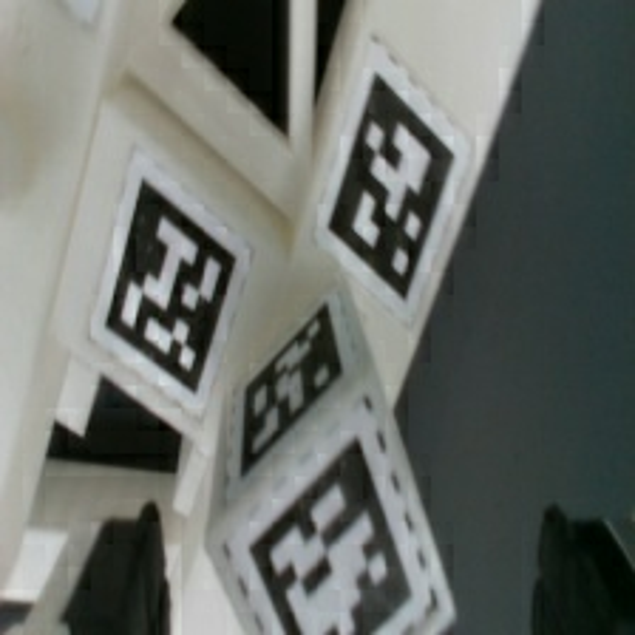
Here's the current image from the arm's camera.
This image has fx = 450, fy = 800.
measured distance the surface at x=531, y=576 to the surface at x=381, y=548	0.212 m
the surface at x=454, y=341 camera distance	0.214 m
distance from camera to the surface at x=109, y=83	0.088 m
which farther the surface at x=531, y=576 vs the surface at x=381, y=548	The surface at x=531, y=576
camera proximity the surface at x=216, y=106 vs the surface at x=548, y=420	The surface at x=216, y=106
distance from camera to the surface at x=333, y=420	0.070 m
